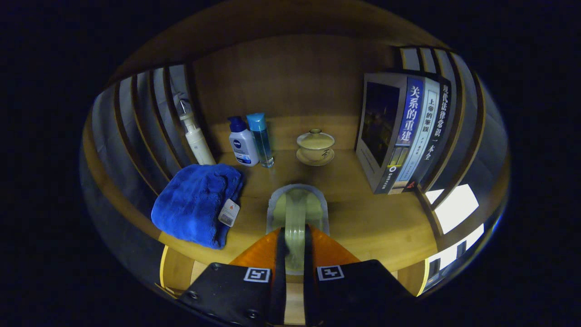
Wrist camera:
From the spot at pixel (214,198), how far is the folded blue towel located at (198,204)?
About 0.029 m.
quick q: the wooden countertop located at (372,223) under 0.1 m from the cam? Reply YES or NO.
NO.
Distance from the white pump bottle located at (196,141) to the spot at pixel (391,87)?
About 0.414 m.
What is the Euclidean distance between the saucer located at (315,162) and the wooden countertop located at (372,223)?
About 0.192 m.
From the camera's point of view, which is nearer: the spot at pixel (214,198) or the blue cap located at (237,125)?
The spot at pixel (214,198).
